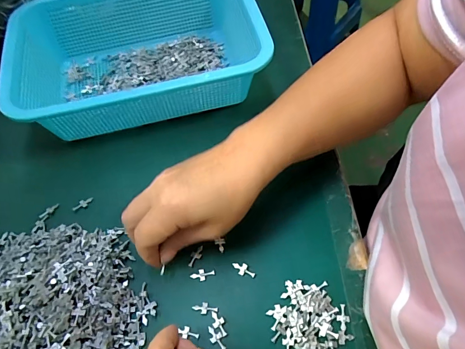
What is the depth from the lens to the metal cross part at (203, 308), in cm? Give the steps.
Opposite edges: (194, 310), (216, 307)
Actual size parallel to the image plane ≈ 1.9 cm
Size in the image = √((216 − 194)² + (310 − 307)²) = 22 px
Focal length ≈ 330 px
Distance from the camera = focal length × actual size ÷ size in the image = 330 × 1.9 ÷ 22 = 28.5 cm
